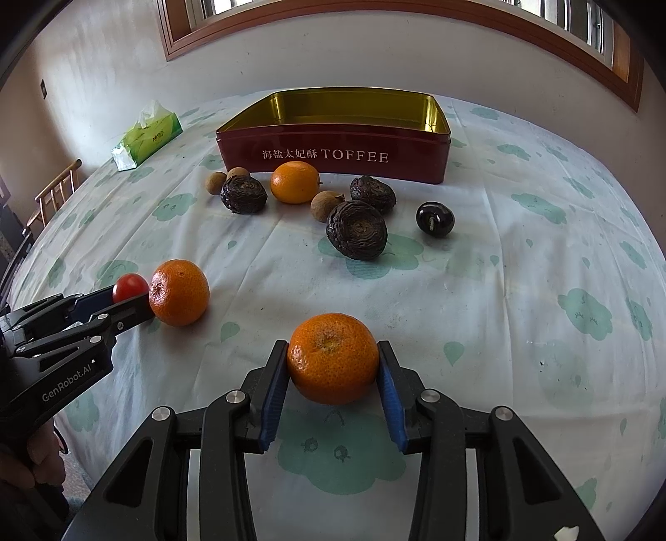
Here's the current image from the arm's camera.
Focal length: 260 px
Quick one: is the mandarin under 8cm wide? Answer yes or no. Yes
